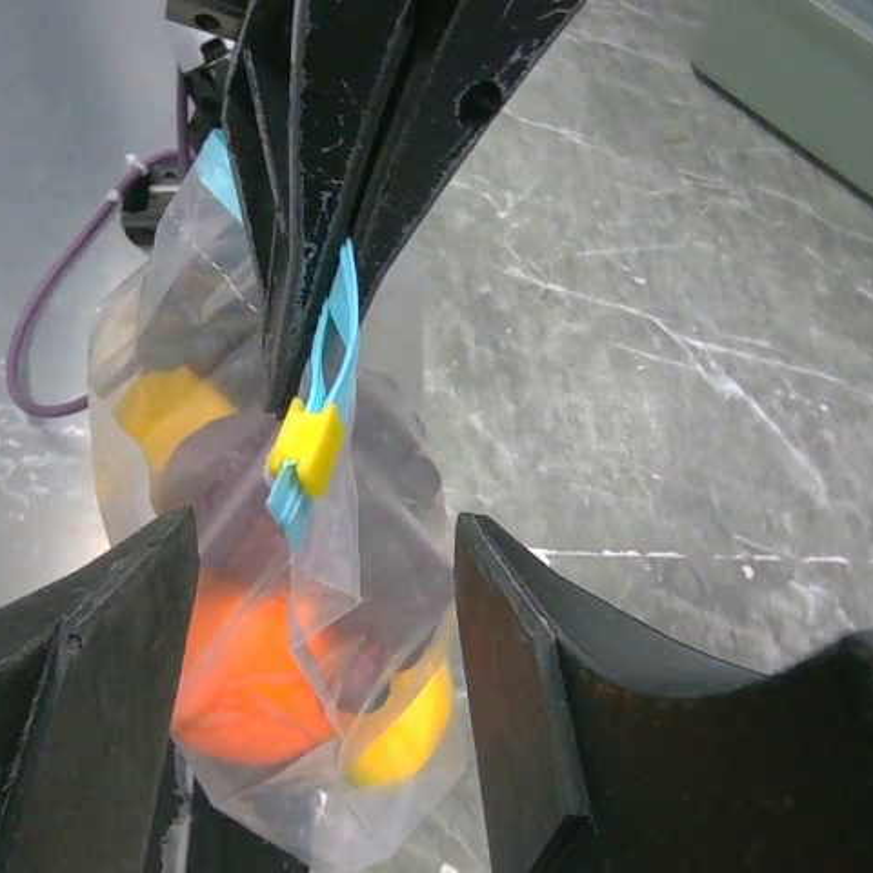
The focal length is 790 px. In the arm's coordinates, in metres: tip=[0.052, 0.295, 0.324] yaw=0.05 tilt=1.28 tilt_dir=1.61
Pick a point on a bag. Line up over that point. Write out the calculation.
Bag: at (319, 732)
Where the gripper would land: (327, 531)
Error right in the image ≈ -0.005 m
Error up in the image ≈ -0.030 m
Image right, in the arm's axes = (cos(yaw), sin(yaw)) = (cos(0.05), sin(0.05)) = (0.999, 0.050)
Image up, in the arm's axes = (-sin(yaw), cos(yaw)) = (-0.050, 0.999)
Move = error right · image right + error up · image up = -0.005 · (0.999, 0.050) + (-0.030) · (-0.050, 0.999) = (-0.003, -0.030) m
Goal = tip + move = (0.052, 0.295) + (-0.003, -0.030) = (0.049, 0.265) m
Distance to move = √((-0.003)² + (-0.030)²) = 0.030 m
Lined up already (within 0.02 m)? 0.030 ≥ 0.02, so no
